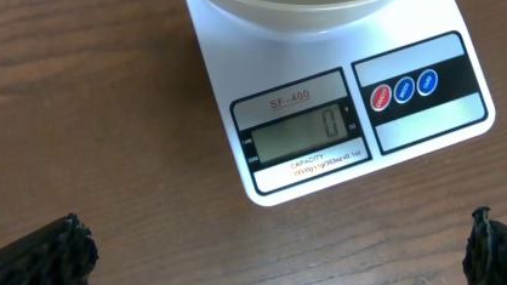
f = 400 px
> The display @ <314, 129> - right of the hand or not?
Yes.
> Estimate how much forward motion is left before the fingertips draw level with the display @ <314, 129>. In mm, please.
122 mm.
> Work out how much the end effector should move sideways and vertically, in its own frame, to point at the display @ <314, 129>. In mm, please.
Right 20 mm / down 38 mm.
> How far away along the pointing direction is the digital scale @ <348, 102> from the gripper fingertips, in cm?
13.1 cm.
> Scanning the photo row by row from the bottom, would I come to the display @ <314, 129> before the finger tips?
No.
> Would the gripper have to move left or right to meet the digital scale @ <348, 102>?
Right.
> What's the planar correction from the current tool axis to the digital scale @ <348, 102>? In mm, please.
Right 39 mm / down 26 mm.
